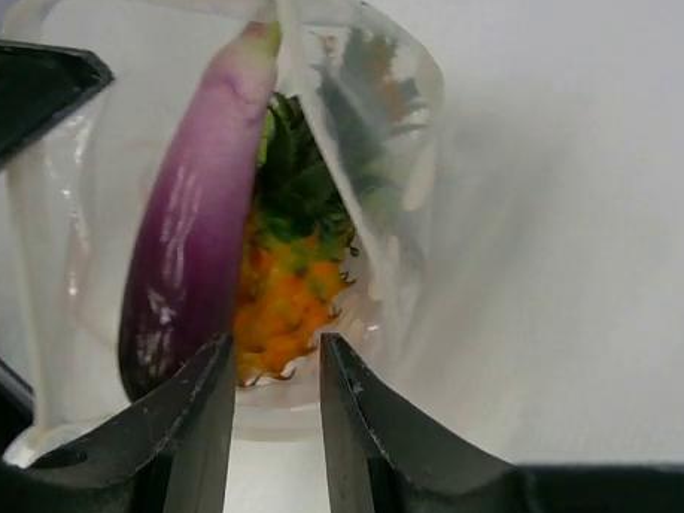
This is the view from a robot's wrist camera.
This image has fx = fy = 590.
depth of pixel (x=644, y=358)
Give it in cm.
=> It's roughly 31.0 centimetres from the lens.
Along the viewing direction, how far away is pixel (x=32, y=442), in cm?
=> Close to 43.2 centimetres.
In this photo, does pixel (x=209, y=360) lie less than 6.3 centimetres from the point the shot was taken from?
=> nope
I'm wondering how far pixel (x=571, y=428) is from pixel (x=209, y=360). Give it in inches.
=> Best guess: 9.9 inches.
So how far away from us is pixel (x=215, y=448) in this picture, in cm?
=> Roughly 10.5 centimetres from the viewpoint.
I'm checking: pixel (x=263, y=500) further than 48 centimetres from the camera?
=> nope
